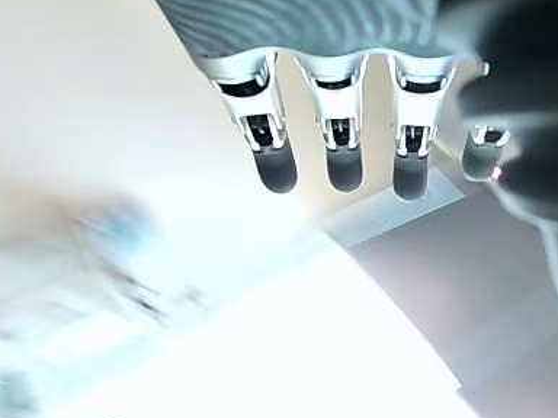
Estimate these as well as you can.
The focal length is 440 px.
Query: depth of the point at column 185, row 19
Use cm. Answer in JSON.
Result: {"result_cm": 8.9}
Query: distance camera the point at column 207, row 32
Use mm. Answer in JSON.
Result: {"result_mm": 90}
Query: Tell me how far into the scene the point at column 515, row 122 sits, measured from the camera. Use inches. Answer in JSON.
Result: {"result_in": 2.5}
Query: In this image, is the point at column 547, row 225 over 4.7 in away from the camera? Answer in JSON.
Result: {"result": false}
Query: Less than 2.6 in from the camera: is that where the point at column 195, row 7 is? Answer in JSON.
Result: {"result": false}
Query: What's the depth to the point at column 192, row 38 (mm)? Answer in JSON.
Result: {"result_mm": 93}
